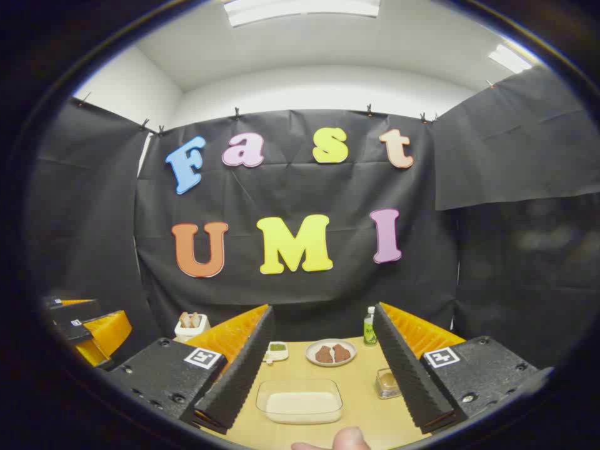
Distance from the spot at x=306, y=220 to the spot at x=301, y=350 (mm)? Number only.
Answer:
738
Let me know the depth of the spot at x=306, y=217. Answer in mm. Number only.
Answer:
1076
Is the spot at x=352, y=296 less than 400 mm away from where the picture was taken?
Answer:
no
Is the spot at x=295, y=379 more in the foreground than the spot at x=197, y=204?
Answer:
yes
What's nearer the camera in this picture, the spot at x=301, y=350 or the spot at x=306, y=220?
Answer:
spot at x=301, y=350
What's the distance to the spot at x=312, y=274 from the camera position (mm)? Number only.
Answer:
1016
